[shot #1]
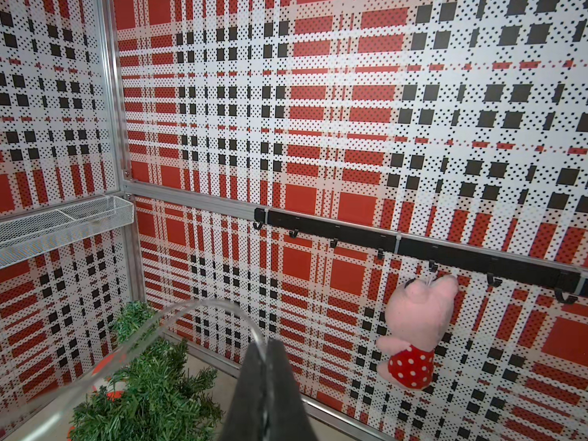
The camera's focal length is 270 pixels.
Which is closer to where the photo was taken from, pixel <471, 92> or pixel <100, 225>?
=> pixel <471, 92>
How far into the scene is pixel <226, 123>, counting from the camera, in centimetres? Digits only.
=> 57.8
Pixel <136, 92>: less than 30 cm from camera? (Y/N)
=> N
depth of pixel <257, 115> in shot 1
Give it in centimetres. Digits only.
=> 54.9
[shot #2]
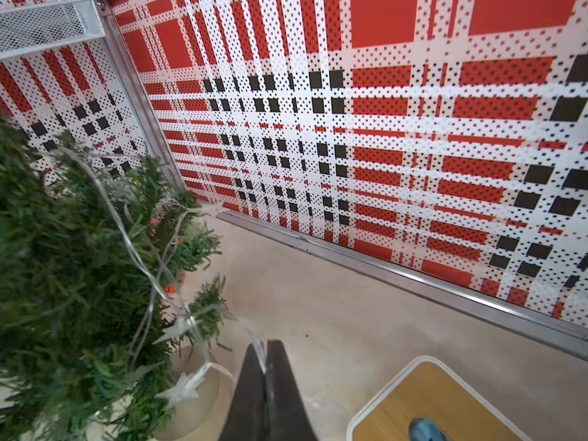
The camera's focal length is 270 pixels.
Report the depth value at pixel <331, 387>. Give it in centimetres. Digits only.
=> 33.9
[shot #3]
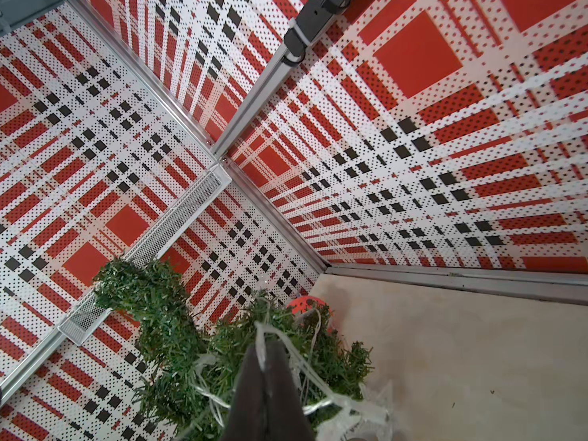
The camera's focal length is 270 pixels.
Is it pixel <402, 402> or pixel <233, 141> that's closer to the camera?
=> pixel <402, 402>
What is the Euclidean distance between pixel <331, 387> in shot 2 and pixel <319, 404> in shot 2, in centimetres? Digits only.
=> 2.4
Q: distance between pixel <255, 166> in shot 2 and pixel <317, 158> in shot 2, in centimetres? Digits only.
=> 15.1
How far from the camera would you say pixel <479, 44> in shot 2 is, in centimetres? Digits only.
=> 27.8
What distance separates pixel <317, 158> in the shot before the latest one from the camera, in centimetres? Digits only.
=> 45.7
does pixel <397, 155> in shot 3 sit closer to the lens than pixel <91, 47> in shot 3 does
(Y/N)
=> Y
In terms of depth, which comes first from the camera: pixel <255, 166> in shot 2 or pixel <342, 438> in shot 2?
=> pixel <342, 438> in shot 2
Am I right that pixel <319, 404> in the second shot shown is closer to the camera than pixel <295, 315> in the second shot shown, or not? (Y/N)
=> Y
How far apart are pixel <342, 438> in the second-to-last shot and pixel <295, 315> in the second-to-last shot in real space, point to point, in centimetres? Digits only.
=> 14.8
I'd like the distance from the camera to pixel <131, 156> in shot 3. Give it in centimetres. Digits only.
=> 62.9
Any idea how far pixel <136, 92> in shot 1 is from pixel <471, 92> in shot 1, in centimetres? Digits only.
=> 71.4
